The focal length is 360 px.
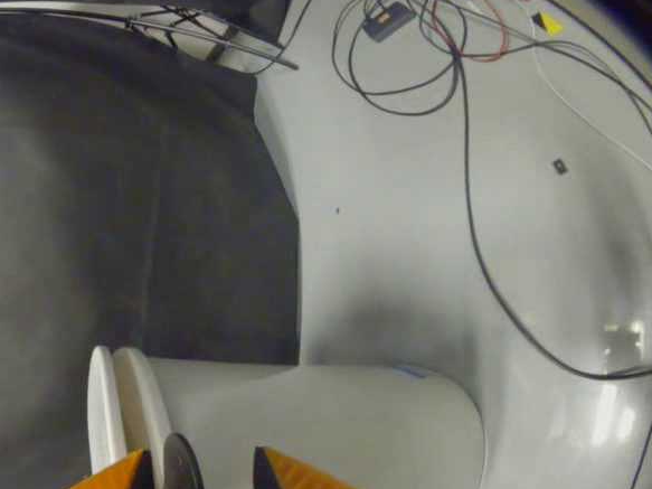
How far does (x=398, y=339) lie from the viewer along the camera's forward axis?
0.423 metres

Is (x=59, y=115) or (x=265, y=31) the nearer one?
(x=59, y=115)

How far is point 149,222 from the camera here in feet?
1.548

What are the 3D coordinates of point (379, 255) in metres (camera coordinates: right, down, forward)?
(0.071, 0.015, 0.471)

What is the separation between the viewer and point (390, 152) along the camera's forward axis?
474mm

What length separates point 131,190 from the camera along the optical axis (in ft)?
1.516

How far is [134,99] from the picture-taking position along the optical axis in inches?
20.09

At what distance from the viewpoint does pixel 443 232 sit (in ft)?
1.318

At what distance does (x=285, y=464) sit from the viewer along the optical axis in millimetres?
111

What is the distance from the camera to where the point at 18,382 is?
302 mm

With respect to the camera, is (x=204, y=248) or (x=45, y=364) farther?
(x=204, y=248)

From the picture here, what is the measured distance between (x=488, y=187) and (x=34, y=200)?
556 millimetres

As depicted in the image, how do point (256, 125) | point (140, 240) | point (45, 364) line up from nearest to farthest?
1. point (45, 364)
2. point (140, 240)
3. point (256, 125)

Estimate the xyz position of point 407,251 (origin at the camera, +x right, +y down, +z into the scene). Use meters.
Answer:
(0.102, 0.007, 0.438)

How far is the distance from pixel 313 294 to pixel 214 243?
178mm

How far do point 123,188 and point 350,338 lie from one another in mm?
404

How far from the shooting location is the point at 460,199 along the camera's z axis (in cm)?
38.8

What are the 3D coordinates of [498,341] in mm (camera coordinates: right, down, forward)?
(185, 100, 326)

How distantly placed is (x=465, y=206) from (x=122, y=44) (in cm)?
69.7

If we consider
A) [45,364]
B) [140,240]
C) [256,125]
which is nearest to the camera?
[45,364]

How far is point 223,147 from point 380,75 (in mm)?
322

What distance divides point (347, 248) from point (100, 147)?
15.78 inches

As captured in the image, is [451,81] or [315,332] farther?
[315,332]
